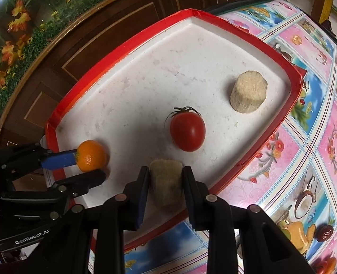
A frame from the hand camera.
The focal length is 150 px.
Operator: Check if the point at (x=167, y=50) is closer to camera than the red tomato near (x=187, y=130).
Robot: No
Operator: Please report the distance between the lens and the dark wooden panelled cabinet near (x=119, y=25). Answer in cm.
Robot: 61.2 centimeters
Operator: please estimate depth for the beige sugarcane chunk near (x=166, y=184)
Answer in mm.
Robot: 104 millimeters
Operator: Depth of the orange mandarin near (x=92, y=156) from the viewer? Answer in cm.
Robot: 12.2 centimeters
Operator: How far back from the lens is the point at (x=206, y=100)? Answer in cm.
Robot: 14.5 centimeters
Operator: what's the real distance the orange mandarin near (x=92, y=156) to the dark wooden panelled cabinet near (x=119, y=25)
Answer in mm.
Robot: 836 millimeters
